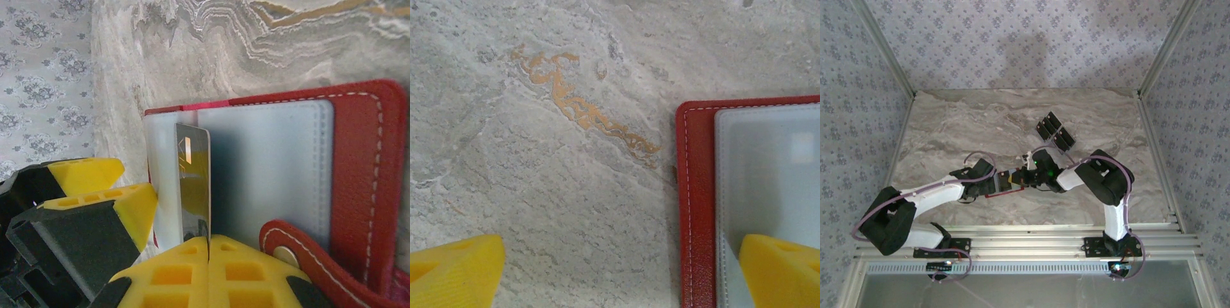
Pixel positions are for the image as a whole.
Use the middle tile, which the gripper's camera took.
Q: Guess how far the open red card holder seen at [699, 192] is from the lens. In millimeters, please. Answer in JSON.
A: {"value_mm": 99}
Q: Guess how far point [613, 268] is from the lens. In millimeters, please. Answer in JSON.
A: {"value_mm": 104}
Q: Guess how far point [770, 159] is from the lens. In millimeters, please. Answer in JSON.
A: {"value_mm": 96}
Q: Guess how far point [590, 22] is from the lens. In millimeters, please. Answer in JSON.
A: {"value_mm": 101}
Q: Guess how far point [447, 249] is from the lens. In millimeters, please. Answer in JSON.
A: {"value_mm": 77}
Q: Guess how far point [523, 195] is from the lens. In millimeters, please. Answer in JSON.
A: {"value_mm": 104}
